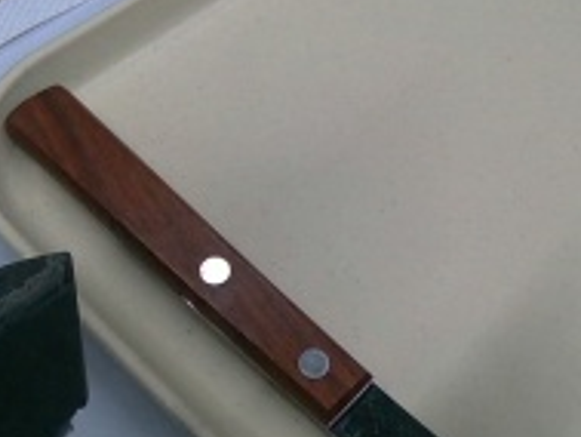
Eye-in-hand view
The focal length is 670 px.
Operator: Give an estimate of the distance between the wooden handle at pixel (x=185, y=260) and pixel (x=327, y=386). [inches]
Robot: 1.5 inches
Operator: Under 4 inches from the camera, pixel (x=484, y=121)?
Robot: No
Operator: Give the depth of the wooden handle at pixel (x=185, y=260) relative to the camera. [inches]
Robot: 5.5 inches
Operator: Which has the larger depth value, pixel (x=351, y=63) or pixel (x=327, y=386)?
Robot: Pixel (x=351, y=63)
